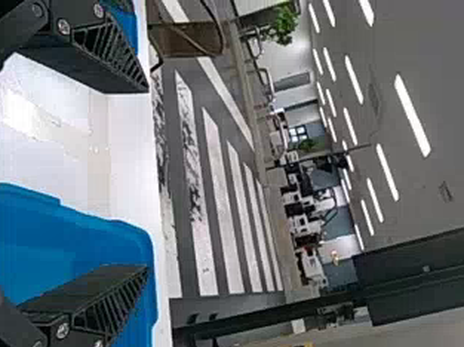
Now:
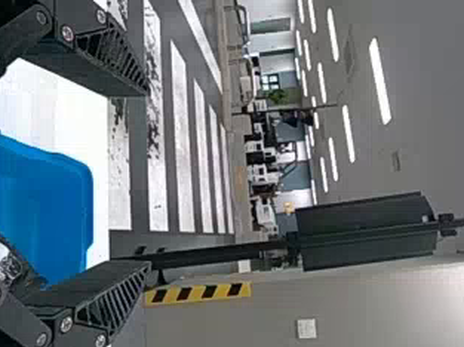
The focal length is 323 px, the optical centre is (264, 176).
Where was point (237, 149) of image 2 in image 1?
[276, 202]
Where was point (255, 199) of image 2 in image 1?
[300, 251]
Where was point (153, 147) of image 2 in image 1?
[195, 210]
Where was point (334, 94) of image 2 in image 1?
[364, 134]
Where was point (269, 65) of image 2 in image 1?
[295, 119]
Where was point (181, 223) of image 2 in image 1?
[230, 284]
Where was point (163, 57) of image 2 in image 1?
[197, 123]
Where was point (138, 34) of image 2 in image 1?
[173, 107]
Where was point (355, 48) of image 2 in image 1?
[379, 89]
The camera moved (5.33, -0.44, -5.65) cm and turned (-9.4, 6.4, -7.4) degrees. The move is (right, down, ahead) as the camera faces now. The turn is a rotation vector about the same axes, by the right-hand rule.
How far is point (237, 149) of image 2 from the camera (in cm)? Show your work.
Same point in image 1: (276, 202)
Lens distortion: small
With the camera's turn undone = (276, 202) rotated by (9.4, -6.4, 7.4) degrees = (240, 148)
Shift in x = 240 - 237 = 3 px, too small to triangulate
Depth by eye ~ 772.0 cm
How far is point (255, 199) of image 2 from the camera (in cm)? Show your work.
Same point in image 1: (300, 251)
Lens distortion: small
With the camera's turn undone = (300, 251) rotated by (9.4, -6.4, 7.4) degrees = (257, 198)
Shift in x = 257 - 255 = 2 px, too small to triangulate
Depth by eye ~ 943.2 cm
